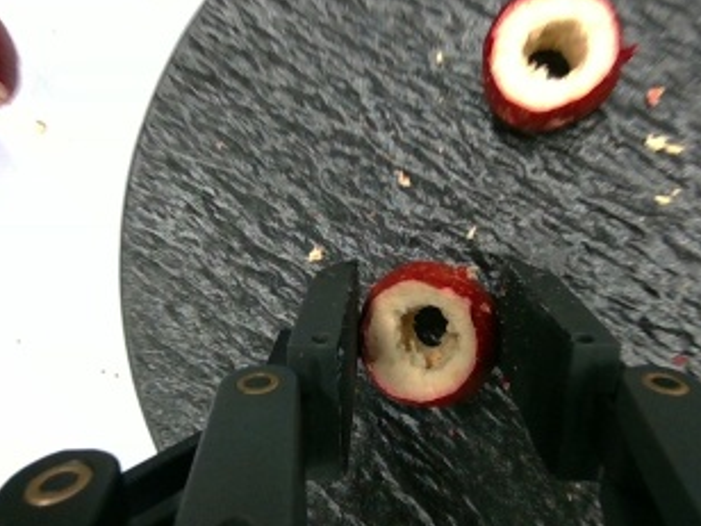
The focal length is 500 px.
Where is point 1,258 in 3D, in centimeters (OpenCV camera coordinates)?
(-12.3, -0.2, 18.2)

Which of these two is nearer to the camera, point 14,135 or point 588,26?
point 588,26

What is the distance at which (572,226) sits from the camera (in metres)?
0.115

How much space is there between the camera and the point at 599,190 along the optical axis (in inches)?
4.44

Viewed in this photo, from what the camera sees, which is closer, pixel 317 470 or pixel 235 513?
pixel 235 513

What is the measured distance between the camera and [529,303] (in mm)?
83

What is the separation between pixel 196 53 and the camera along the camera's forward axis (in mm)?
134

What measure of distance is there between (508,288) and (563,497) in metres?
0.056

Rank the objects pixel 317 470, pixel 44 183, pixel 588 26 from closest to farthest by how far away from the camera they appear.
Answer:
pixel 317 470 → pixel 588 26 → pixel 44 183

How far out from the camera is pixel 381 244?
0.129 metres

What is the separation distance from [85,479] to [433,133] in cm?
10.3

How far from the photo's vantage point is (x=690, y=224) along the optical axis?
10.6cm

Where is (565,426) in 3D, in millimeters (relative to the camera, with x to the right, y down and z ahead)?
(31, 24, 69)

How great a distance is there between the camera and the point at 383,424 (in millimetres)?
126

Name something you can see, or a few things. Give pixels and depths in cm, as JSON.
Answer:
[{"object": "plate", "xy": [281, 165], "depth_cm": 13.5}]

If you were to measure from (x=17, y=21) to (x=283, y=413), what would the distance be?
0.196 m

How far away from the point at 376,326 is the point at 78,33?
15.8 cm

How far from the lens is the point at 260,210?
136mm
